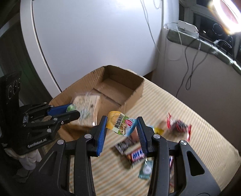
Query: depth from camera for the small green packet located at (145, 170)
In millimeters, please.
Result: 143 mm.
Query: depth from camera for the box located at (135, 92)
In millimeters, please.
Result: 221 mm.
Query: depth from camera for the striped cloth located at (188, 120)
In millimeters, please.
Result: 215 mm.
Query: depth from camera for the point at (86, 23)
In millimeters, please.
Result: 210 mm.
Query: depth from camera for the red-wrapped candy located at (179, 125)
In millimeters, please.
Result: 182 mm.
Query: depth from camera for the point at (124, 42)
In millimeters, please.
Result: 355 mm.
